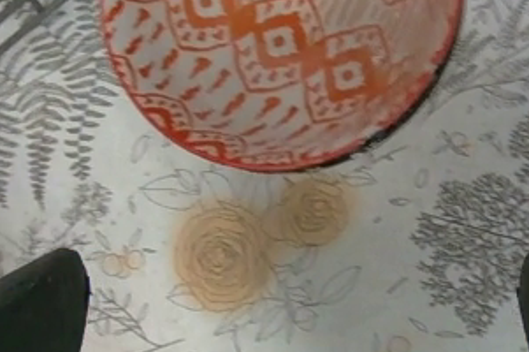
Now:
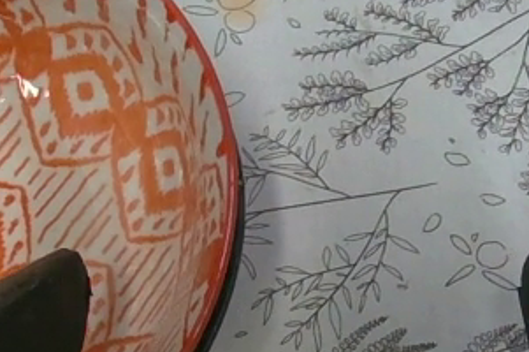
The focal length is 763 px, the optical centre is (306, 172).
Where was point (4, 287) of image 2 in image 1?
on the gripper
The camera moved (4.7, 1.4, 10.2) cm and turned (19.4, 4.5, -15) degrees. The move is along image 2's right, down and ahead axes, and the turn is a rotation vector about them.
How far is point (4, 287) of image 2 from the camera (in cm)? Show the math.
Match in image 1: it moves with the camera, so can't triangulate
Estimated depth ≈ 12.0 cm
